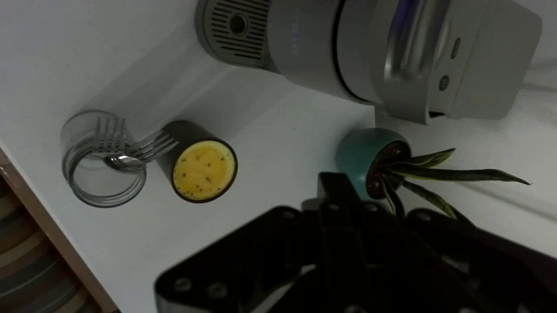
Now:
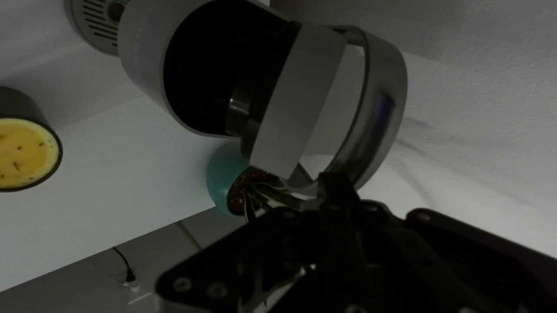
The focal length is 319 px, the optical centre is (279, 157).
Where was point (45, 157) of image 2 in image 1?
[225, 169]
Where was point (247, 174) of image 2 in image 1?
[380, 157]
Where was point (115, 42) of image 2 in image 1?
[251, 62]
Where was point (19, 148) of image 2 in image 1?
[208, 165]
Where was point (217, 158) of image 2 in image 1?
[344, 147]
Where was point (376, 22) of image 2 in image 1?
out of view
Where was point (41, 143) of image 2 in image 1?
[222, 158]
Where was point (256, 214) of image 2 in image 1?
[398, 194]
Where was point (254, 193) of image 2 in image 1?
[390, 174]
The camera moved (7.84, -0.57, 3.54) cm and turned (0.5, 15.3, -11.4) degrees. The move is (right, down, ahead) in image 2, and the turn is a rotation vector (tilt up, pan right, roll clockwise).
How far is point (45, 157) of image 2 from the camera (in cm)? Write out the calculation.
In image 1: (225, 169)
Lens distortion: small
With the camera's turn undone = (225, 169) rotated by (-0.5, -15.3, 11.4) degrees = (130, 152)
Shift in x = 130 - 45 = 85 px
Pixels from centre = 130 - 279 = -149 px
Depth = (focal length × move right - pixels from centre × move ahead) / shift = (319 × 7.84 - (-149) × 3.54) / 85 = (2500.96 - (-527.46)) / 85 = 3028.42 / 85 = 35.6 cm
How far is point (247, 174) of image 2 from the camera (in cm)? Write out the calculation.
In image 1: (380, 157)
Lens distortion: small
With the camera's turn undone = (380, 157) rotated by (-0.5, -15.3, 11.4) degrees = (290, 171)
Shift in x = 290 - 247 = 43 px
Pixels from centre = 290 - 279 = 11 px
Depth = (focal length × move right - pixels from centre × move ahead) / shift = (319 × 7.84 - 11 × 3.54) / 43 = (2500.96 - 38.94) / 43 = 2462.02 / 43 = 57.3 cm
